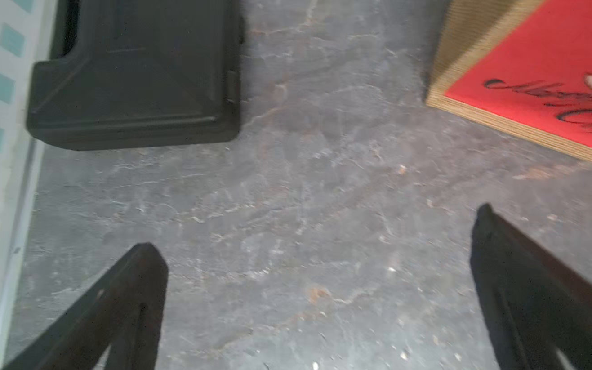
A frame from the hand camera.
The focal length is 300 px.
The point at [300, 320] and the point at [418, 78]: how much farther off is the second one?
approximately 2.0 in
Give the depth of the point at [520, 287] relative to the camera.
approximately 3.1 in
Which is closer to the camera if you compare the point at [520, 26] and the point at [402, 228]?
the point at [520, 26]
